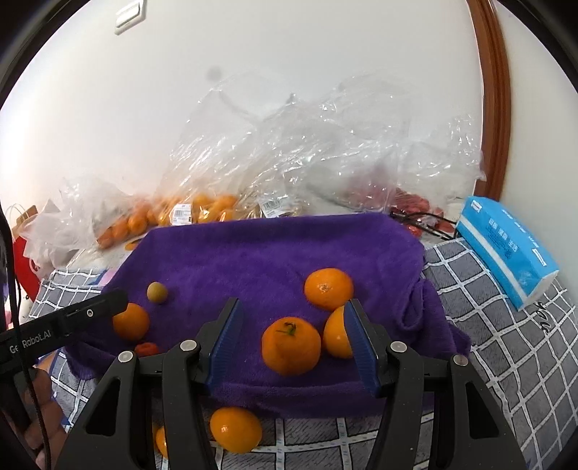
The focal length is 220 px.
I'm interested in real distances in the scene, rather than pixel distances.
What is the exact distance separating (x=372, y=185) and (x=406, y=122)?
0.096m

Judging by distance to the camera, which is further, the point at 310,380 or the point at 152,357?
the point at 310,380

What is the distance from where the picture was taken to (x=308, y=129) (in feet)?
0.864

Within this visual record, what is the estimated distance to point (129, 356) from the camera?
0.060 m

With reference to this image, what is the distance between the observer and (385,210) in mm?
283

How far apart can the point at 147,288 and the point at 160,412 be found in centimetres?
15.3

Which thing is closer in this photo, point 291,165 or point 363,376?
point 363,376

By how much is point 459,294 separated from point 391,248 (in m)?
0.096

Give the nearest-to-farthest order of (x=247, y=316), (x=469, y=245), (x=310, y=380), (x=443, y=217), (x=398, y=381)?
1. (x=398, y=381)
2. (x=310, y=380)
3. (x=247, y=316)
4. (x=469, y=245)
5. (x=443, y=217)

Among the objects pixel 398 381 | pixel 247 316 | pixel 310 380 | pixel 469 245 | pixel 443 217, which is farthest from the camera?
pixel 443 217

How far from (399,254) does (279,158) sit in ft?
0.662

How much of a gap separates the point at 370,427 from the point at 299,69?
1.545 feet

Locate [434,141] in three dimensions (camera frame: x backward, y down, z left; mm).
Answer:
(-315, -191, -259)

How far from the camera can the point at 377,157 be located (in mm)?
238

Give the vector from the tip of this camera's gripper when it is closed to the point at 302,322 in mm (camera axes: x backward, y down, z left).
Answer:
(-18, 16, -6)

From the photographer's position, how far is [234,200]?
349 millimetres

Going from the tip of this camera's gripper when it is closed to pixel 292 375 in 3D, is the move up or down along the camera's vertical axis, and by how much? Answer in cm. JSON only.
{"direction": "down", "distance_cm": 5.9}

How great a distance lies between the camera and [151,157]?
37.5 centimetres

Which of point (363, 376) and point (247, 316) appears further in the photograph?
point (247, 316)

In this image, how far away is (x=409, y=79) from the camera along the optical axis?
291 mm

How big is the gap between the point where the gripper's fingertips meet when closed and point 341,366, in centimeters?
6.6

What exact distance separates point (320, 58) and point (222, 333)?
424 mm

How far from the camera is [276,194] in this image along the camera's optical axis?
0.965ft

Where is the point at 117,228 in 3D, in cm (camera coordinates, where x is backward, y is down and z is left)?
(-32.8, -3.5, 33.6)

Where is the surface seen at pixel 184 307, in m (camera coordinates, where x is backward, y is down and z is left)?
(-0.206, 0.063, 0.113)

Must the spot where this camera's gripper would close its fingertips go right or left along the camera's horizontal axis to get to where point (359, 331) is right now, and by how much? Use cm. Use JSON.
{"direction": "right", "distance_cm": 2.7}

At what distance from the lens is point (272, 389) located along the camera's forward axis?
0.360 ft
